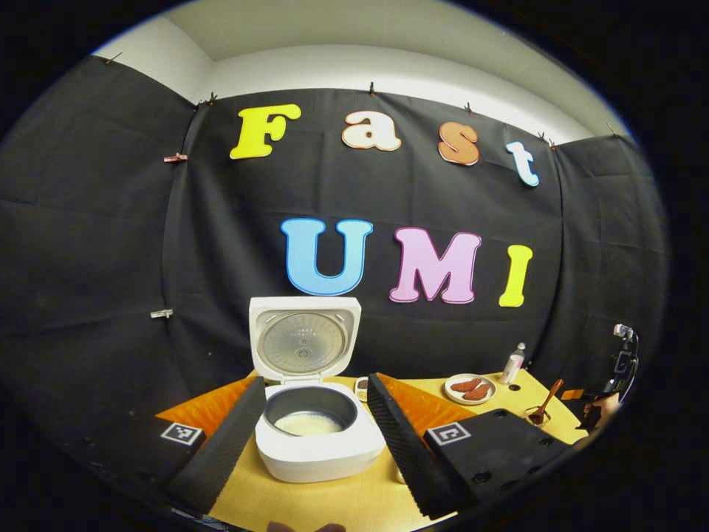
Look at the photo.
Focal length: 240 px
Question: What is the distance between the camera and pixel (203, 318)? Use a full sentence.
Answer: Measured from the camera, pixel (203, 318) is 0.798 m away.

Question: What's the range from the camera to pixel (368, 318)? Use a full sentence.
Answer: Measured from the camera, pixel (368, 318) is 0.850 m away.

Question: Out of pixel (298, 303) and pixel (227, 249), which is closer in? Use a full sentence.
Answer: Of pixel (227, 249) and pixel (298, 303), the one nearer the lens is pixel (298, 303).

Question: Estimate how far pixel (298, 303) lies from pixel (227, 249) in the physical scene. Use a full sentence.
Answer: The real-world distance between pixel (227, 249) and pixel (298, 303) is approximately 0.537 m.

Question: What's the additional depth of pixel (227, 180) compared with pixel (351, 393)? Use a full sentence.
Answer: Pixel (227, 180) is farther from the camera than pixel (351, 393) by 0.293 m.

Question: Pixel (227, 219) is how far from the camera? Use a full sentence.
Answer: Looking through the camera, pixel (227, 219) is about 0.796 m away.

